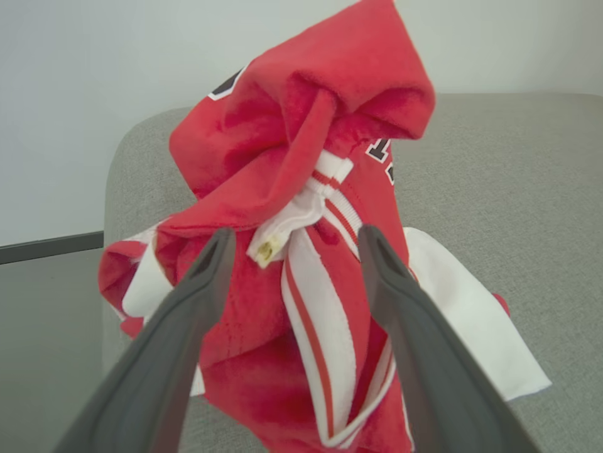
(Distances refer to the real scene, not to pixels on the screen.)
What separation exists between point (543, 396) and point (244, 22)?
457 millimetres

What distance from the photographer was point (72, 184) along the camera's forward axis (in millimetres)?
495

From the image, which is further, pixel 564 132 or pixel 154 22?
pixel 564 132

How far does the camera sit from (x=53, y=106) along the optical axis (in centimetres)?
38.2

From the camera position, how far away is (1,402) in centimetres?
38.3

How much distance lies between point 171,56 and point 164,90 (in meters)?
0.050

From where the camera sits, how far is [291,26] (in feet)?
1.285

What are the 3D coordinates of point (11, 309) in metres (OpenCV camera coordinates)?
(-0.462, 0.134, 0.451)

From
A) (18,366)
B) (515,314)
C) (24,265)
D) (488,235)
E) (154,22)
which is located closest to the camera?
(515,314)

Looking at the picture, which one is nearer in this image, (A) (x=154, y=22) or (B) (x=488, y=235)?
(B) (x=488, y=235)

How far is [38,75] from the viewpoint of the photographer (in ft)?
1.135

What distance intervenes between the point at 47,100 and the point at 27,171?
147 millimetres

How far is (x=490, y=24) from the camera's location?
1.507ft

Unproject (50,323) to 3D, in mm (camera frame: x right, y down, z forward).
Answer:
(-395, 153, 455)

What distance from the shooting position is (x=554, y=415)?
20.0cm

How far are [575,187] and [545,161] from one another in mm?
44

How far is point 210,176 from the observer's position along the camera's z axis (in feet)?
0.508

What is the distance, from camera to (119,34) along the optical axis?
34.0 centimetres

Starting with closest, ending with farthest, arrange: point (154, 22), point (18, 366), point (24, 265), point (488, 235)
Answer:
1. point (488, 235)
2. point (154, 22)
3. point (18, 366)
4. point (24, 265)

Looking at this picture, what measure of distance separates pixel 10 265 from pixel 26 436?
28.0 centimetres

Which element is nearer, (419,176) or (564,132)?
(419,176)

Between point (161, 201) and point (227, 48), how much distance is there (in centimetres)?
26.9

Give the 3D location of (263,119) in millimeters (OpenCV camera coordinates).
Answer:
(-17, -47, 136)
